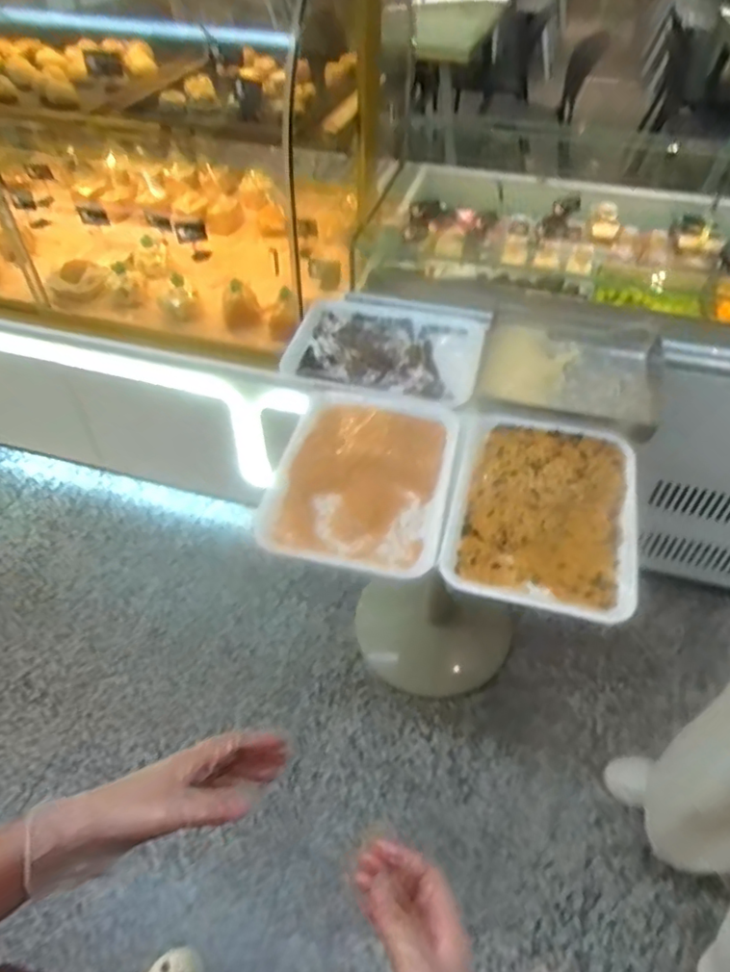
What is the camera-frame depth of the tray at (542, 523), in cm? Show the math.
Edges: (538, 423), (538, 609)
True size parallel to the image plane: about 30.3 cm
Size in pixels = 609 - 423 = 186 px
Focal length: about 610 px
Depth = focal length * true size / size in pixels = 610 * 30.3 / 186 = 99.4 cm
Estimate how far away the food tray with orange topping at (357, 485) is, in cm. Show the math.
Edges: (264, 495), (442, 531)
True size parallel to the image plane: about 31.8 cm
Size in pixels = sqrt((442 - 264)^2 + (531 - 495)^2) = 182 px
Depth = focal length * true size / size in pixels = 610 * 31.8 / 182 = 106.6 cm
